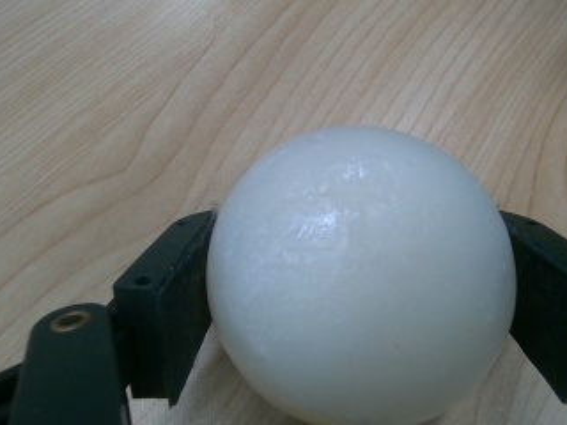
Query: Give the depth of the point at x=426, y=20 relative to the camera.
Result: 141 mm.
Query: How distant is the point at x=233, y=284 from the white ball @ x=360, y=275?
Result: 24 mm.
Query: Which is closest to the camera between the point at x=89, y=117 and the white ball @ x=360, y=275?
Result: The white ball @ x=360, y=275.
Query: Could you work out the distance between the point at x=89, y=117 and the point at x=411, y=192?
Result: 116 mm.
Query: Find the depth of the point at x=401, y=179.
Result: 71 mm.
